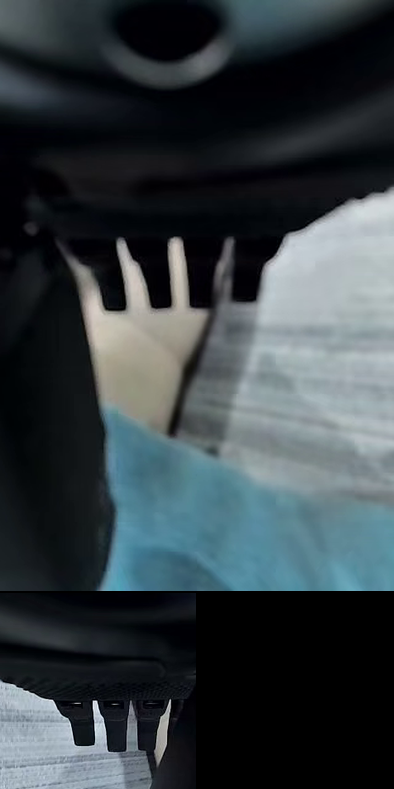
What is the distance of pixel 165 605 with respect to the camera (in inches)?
2.07

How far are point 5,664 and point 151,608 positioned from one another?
4.2 cm

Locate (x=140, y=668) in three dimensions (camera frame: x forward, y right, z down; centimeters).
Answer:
(6.7, 1.1, -0.6)

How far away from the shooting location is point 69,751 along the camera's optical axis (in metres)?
0.473

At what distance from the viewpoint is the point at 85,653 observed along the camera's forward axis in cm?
6.5

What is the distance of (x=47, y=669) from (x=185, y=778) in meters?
0.047

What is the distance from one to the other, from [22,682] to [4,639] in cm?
1.8

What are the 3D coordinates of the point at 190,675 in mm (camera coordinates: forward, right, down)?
(68, 26, -5)

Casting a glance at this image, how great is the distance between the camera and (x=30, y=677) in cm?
7.7

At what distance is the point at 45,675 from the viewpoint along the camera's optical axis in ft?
0.245

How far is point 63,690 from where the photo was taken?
0.278ft

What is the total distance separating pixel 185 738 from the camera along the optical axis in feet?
0.196

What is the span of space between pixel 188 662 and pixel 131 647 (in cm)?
1.5

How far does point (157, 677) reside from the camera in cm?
7.0

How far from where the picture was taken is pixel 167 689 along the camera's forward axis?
7.8cm

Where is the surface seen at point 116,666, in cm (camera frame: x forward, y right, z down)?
(6.8, 0.5, -0.6)
